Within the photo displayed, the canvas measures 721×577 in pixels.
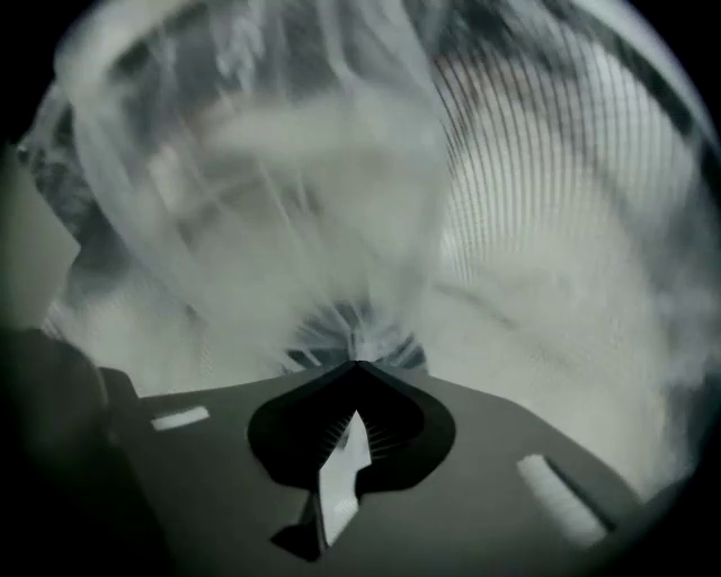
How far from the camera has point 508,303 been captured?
229 millimetres

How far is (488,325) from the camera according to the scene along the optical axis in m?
0.226

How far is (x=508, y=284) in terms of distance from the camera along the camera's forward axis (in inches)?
9.47

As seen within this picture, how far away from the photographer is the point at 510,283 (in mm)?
241
